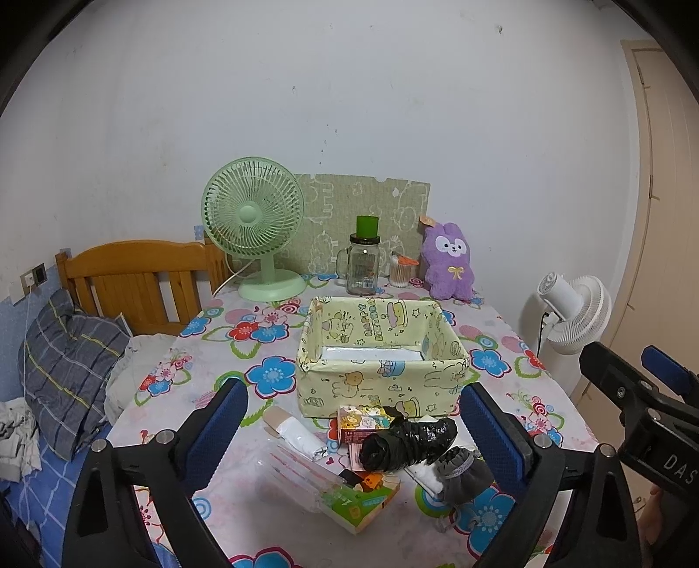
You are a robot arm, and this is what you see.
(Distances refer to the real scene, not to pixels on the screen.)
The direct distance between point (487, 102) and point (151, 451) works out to 94.0 centimetres.
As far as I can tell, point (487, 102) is 55.4 centimetres from the camera.
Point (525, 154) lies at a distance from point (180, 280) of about 118.0 centimetres.
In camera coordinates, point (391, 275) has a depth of 73.5 centimetres.
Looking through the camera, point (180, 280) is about 73.5 centimetres away.
